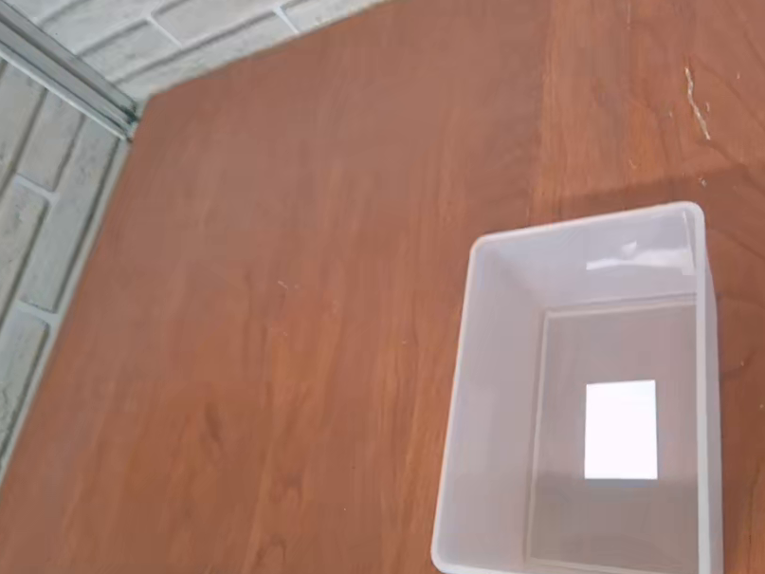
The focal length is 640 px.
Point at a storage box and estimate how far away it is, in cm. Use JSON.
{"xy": [578, 500], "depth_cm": 31.2}
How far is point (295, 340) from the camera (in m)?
0.480
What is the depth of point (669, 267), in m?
0.306
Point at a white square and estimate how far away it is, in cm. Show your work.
Position in the image: (623, 401)
Edges: (585, 429), (656, 429)
Apparent span = 656 − 585 = 71 px
True span ≈ 3.5 cm
Distance from the camera = focal length × true span ÷ apparent span = 640 × 3.5 ÷ 71 = 31.5 cm
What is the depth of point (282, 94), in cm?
62.8
